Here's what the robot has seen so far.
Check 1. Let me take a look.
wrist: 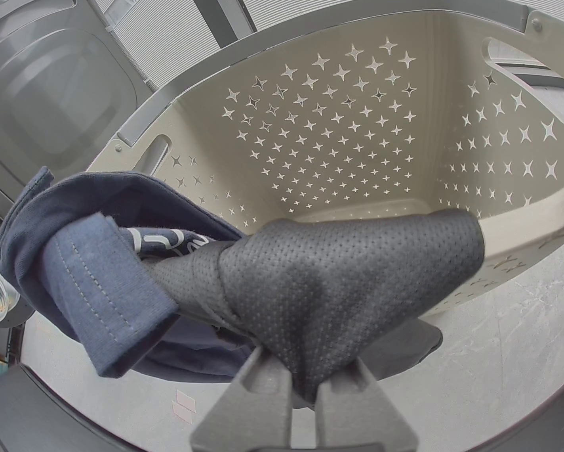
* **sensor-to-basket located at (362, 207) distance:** 38.9 centimeters
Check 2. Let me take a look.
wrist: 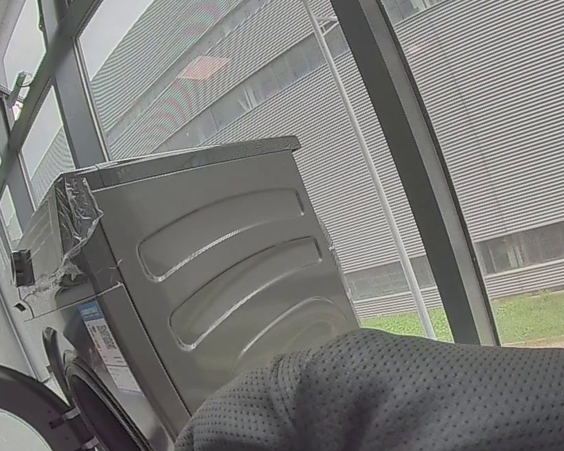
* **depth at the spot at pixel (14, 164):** 260.9 centimeters
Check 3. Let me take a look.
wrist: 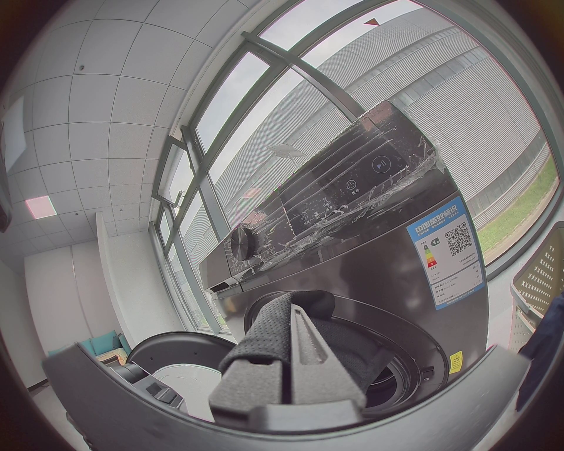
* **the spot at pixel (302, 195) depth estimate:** 18.9 centimeters
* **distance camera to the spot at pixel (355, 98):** 68.3 centimeters
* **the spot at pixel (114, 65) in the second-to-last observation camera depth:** 152.1 centimeters
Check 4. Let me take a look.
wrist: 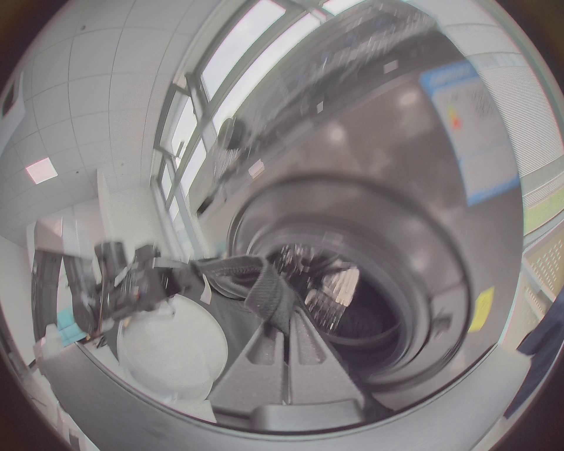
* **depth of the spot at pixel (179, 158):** 205.1 centimeters
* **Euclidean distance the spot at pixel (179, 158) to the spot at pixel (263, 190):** 267.9 centimeters
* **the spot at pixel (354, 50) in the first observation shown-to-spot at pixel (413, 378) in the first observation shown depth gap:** 5.8 centimeters
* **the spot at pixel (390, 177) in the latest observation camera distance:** 11.0 centimeters
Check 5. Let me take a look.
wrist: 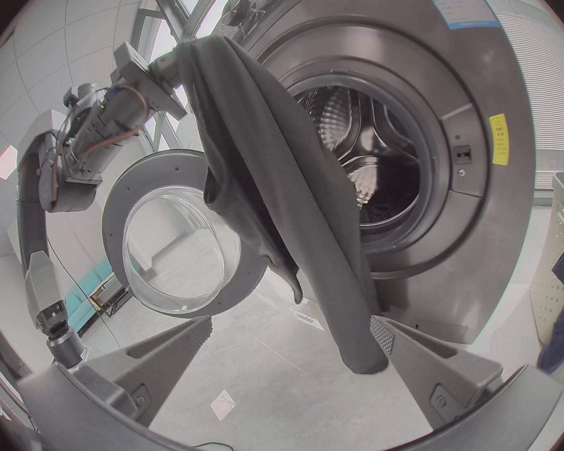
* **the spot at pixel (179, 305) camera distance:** 39.7 centimeters
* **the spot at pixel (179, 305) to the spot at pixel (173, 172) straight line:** 34.0 centimeters
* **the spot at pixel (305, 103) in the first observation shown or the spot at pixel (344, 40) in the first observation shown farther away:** the spot at pixel (305, 103) in the first observation shown
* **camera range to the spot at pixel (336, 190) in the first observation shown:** 36.5 centimeters
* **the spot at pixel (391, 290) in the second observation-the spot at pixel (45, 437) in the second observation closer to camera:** the spot at pixel (45, 437) in the second observation
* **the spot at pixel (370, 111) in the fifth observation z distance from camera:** 36.9 centimeters
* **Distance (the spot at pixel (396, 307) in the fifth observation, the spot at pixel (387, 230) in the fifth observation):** 19.0 centimeters
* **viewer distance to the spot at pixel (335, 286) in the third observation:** 18.4 centimeters
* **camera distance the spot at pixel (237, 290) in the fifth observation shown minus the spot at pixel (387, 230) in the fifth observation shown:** 14.1 centimeters
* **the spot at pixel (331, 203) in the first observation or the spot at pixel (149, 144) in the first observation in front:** the spot at pixel (149, 144) in the first observation
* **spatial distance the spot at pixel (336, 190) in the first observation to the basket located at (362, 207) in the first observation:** 7.2 centimeters
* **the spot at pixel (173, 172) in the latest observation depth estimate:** 32.8 centimeters
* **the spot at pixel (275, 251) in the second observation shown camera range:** 52.3 centimeters
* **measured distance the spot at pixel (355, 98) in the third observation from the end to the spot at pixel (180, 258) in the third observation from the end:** 305.4 centimeters
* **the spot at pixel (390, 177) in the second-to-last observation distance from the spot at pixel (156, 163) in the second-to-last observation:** 417.1 centimeters
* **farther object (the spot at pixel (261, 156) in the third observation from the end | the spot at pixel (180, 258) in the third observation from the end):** the spot at pixel (180, 258) in the third observation from the end
